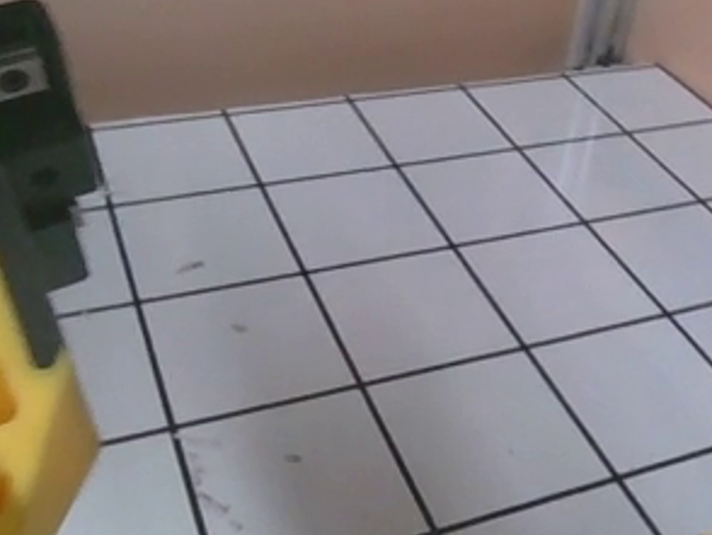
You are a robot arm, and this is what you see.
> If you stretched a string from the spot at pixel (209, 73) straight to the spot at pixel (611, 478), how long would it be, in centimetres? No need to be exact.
Roughly 48 centimeters.
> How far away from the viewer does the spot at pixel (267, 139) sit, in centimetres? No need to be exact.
Roughly 71 centimeters.
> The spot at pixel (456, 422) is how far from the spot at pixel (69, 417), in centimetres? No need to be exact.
Roughly 35 centimeters.
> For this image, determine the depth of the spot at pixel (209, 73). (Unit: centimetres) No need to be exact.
Roughly 79 centimeters.
